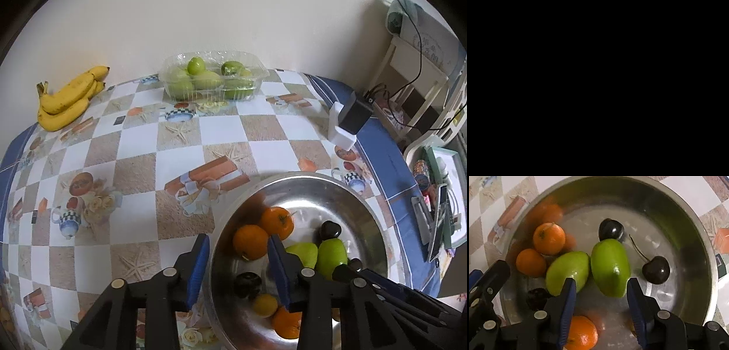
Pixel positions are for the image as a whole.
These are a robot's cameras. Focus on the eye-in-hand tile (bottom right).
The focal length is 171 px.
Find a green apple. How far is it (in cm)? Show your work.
Position in the image: (610, 268)
Endpoints: (607, 239), (614, 297)
Apparent size = √((614 − 607)² + (297 − 239)²) = 58 px
Physical size ≈ 5.5 cm
Depth = focal length × physical size ÷ apparent size = 171 × 5.5 ÷ 58 = 16.2 cm
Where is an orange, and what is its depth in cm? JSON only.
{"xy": [531, 263], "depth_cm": 17.9}
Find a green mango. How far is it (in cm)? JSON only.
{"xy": [568, 273], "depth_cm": 15.9}
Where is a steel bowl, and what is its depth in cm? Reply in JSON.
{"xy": [697, 226], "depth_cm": 13.6}
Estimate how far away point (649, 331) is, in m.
0.068
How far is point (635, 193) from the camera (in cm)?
17.4
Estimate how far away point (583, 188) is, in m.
0.189
